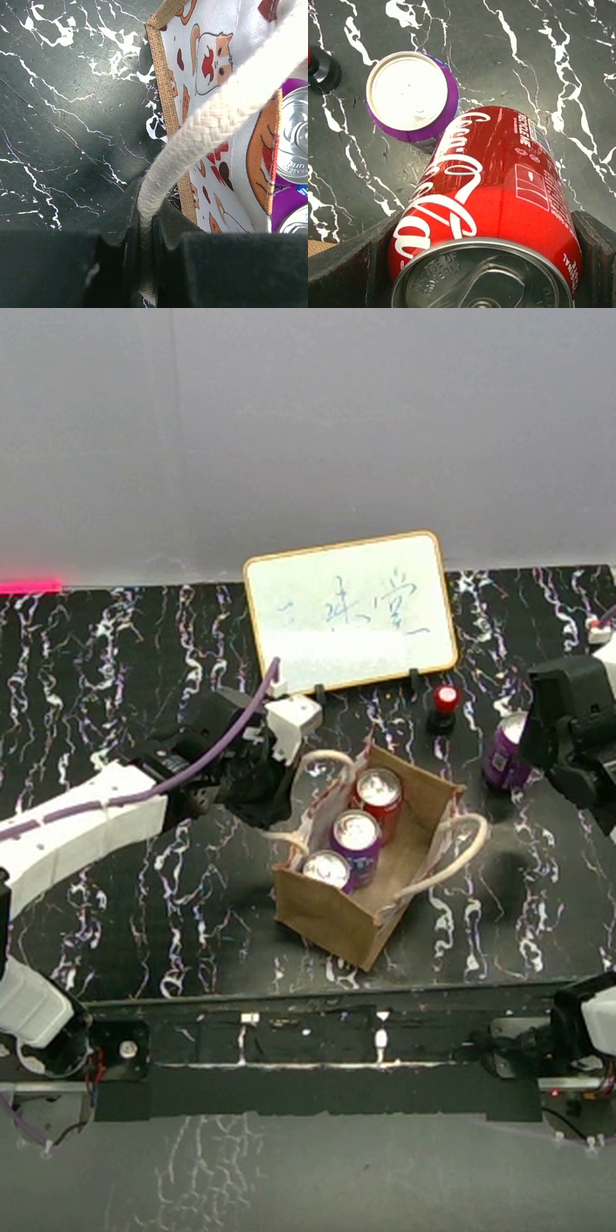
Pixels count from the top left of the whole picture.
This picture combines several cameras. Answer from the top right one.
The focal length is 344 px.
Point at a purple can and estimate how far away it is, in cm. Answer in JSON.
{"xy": [409, 97], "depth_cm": 23.0}
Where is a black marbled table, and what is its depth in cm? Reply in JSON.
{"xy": [597, 79], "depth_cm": 35.5}
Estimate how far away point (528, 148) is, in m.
0.14
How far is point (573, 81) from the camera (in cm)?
35.4
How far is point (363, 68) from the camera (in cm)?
33.9
